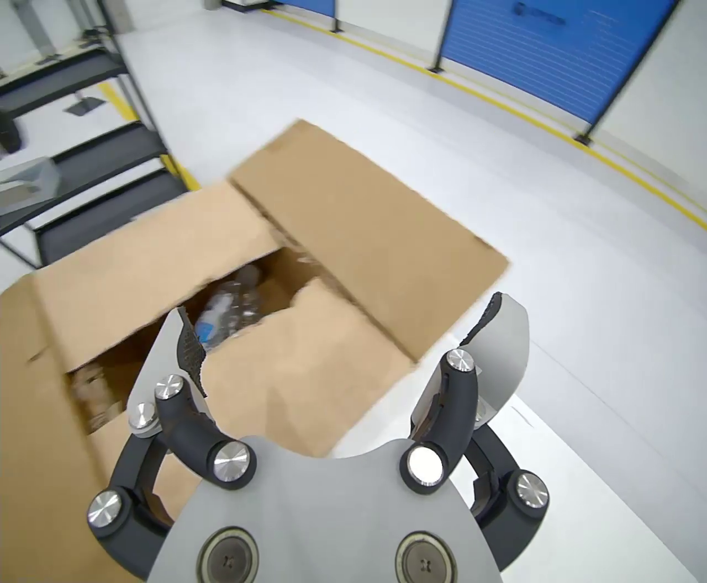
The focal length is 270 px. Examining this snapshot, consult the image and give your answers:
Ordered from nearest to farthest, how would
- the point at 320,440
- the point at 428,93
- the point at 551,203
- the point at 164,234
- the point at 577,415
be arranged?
the point at 320,440, the point at 164,234, the point at 577,415, the point at 551,203, the point at 428,93

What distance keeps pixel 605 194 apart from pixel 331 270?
2.246 metres

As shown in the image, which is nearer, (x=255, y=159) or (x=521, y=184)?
(x=255, y=159)

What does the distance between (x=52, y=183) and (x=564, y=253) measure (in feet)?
7.718

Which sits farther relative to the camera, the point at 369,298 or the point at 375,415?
the point at 375,415

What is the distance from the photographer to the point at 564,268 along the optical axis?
1.247 m

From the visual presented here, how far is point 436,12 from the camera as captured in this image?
6.737 feet

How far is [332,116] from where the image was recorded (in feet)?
6.084

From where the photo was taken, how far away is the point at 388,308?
0.747 ft

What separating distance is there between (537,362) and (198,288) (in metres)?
1.241

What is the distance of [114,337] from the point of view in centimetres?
24.0

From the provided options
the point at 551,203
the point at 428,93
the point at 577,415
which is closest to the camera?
the point at 577,415

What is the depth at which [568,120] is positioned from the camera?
1844 mm

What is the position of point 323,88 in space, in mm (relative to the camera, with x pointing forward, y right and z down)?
(2064, -89, -1572)

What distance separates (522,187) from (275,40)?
2805 mm

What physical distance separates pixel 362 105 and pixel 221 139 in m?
1.051

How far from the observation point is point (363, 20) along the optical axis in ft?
8.367

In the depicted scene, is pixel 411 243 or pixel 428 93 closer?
pixel 411 243

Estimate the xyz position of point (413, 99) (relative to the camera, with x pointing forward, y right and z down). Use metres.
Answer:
(2.019, 0.618, -1.468)

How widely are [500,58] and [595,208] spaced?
1.451 m

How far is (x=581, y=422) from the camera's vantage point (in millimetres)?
900

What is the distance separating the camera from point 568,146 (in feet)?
5.888

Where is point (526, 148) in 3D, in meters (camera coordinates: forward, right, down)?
(1.744, 1.342, -0.957)
